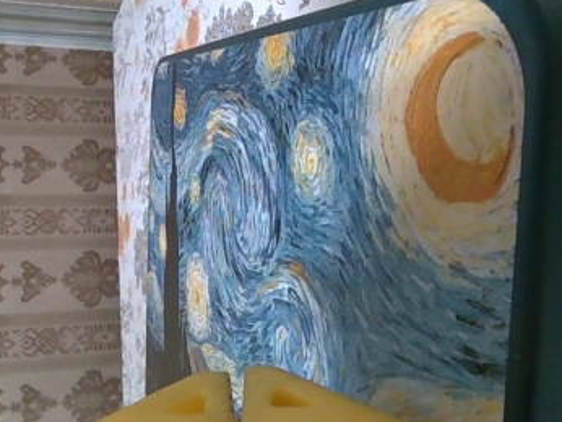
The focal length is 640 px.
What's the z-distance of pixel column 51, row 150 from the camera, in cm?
77.0 cm.
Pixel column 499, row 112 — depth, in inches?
2.8 in.
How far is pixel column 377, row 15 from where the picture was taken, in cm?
9.1 cm.
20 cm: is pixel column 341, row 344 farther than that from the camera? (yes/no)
No.
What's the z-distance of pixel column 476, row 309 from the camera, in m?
0.076 m.
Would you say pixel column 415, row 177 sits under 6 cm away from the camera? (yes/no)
No.
